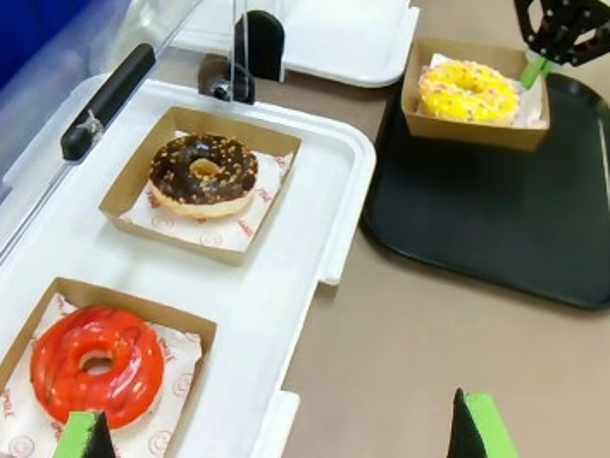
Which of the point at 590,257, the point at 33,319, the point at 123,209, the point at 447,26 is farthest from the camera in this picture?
the point at 447,26

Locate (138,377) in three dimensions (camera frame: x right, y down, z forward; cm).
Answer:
(-10.7, 9.8, 38.9)

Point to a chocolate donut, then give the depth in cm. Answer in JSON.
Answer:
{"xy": [204, 171], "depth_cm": 52.7}

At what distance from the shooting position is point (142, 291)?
46.3 cm

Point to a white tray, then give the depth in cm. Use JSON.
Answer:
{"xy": [278, 324], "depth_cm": 46.2}

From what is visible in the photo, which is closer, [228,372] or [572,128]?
[228,372]

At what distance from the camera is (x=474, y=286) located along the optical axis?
511 mm

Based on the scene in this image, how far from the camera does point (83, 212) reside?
0.51 meters

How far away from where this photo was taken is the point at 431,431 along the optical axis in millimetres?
426

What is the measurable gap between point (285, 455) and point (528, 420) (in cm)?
18.5

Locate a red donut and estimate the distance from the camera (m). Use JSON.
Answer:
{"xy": [99, 360], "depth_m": 0.402}

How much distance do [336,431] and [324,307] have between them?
0.10m

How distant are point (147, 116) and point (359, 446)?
0.36 meters

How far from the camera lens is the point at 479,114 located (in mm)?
546

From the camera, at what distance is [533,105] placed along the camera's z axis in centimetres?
57.5

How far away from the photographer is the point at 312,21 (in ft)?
2.41

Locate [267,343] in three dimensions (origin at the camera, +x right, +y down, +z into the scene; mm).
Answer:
(-26, 84, 452)

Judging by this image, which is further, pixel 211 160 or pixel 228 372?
pixel 211 160

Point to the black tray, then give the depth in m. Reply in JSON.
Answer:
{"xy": [510, 210], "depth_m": 0.573}

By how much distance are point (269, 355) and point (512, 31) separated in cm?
58.4

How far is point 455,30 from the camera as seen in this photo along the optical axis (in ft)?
2.53
